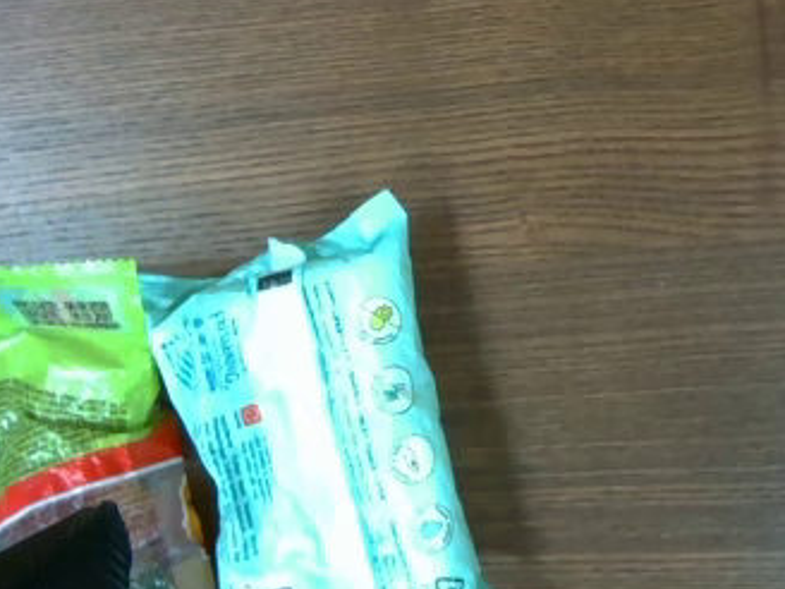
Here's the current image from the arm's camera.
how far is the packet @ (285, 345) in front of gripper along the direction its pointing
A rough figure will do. 107 millimeters
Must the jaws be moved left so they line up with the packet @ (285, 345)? yes
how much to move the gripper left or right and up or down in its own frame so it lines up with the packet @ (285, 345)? left 58 millimeters, then down 35 millimeters
